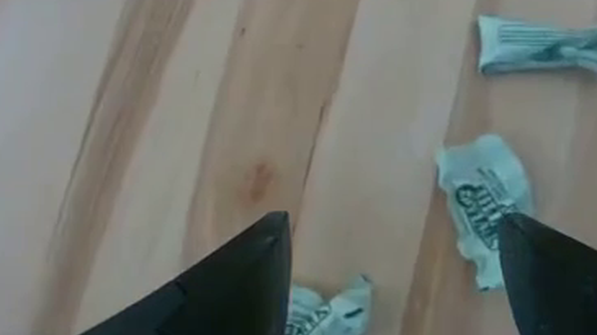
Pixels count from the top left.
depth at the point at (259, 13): 20.0 cm.
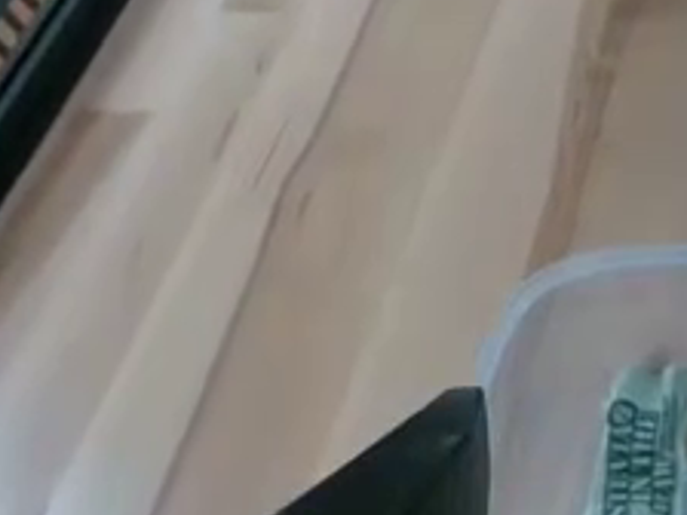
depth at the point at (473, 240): 31.2 cm.
